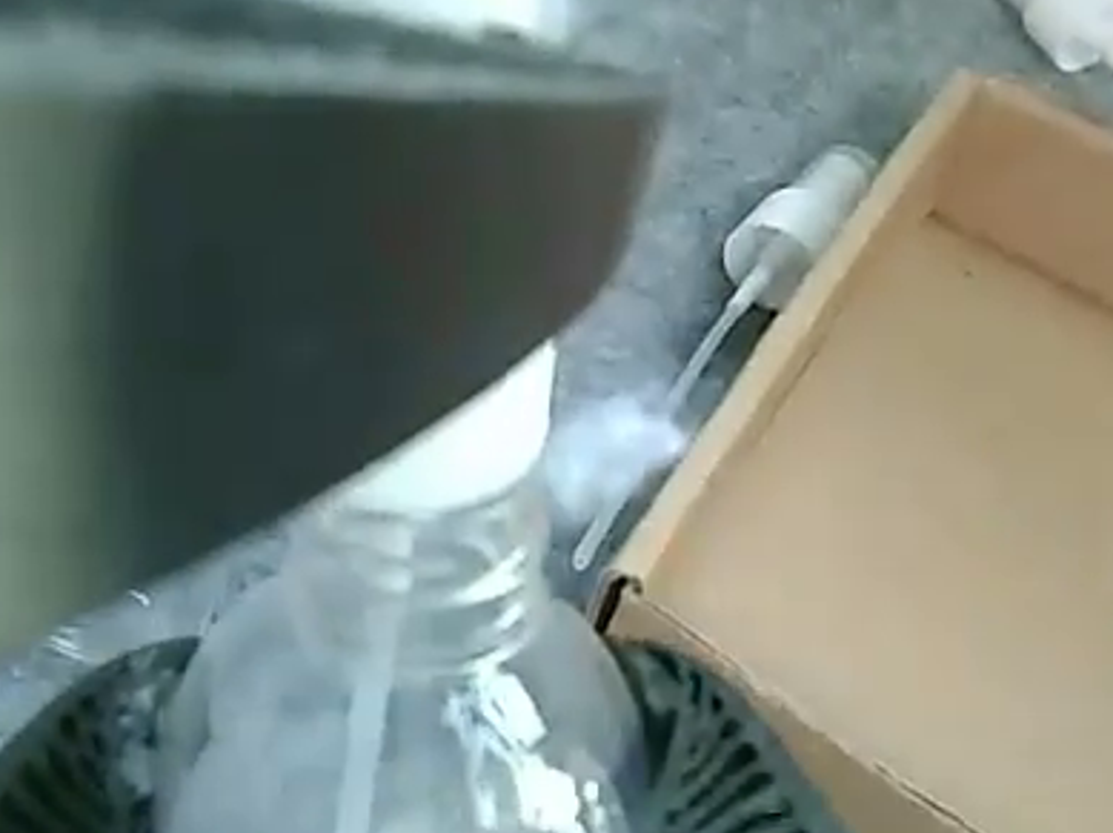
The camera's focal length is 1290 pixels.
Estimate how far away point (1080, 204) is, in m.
0.286
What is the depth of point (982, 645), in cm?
25.8
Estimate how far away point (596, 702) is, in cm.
10.5
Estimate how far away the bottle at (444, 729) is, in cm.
10.7
